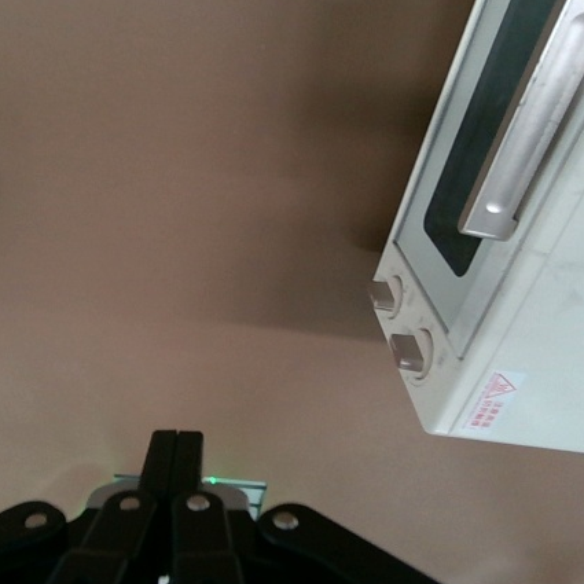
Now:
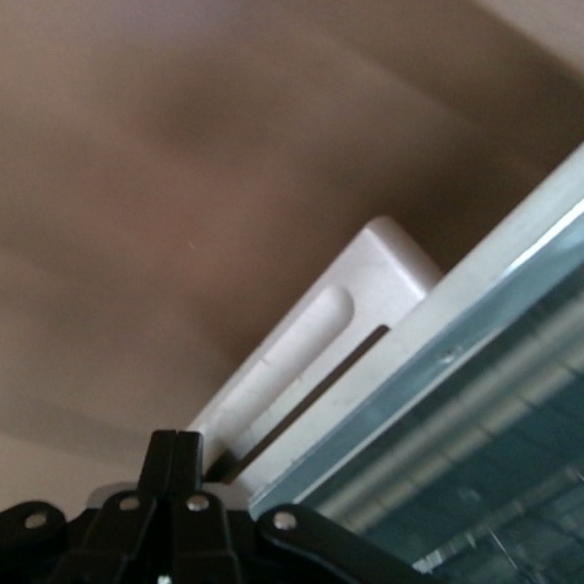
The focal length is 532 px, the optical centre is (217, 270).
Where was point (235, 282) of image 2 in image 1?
[294, 60]
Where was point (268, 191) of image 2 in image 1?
out of view
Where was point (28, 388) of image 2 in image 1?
[201, 185]
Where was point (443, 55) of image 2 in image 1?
out of view
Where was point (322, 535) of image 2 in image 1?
on the gripper
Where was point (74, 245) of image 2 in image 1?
[200, 72]
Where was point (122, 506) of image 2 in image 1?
on the gripper
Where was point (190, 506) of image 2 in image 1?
on the gripper
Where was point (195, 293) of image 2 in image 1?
[274, 77]
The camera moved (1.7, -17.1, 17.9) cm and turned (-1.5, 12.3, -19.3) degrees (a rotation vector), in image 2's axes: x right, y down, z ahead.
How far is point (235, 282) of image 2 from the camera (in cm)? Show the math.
In image 1: (294, 60)
Lens distortion: small
Corrected for the turn = (294, 60) rotated by (1.5, -12.3, 19.3) degrees = (248, 67)
Disparity in y = 67 − 282 = -215 px
Pixels from centre = 67 − 270 = -203 px
Depth = (focal length × move down − pixels from centre × move ahead) / disparity = (532 × (-17.1) − (-203) × 17.9) / (-215) = (-9097.2 − (-3633.7)) / (-215) = -5463.5 / (-215) = 25.4 cm
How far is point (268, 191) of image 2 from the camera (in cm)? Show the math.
In image 1: out of view, so can't triangulate
Estimated depth ≈ 22.5 cm
